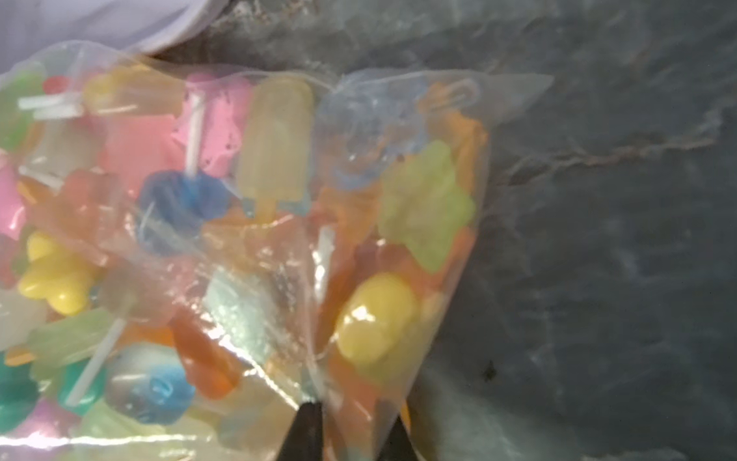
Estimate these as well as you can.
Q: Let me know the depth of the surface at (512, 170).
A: roughly 90 millimeters
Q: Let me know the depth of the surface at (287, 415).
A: roughly 102 millimeters
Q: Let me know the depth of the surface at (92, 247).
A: roughly 104 millimeters
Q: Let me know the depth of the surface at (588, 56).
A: roughly 79 millimeters
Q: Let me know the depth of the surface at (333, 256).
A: roughly 89 millimeters
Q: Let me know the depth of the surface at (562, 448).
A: roughly 105 millimeters
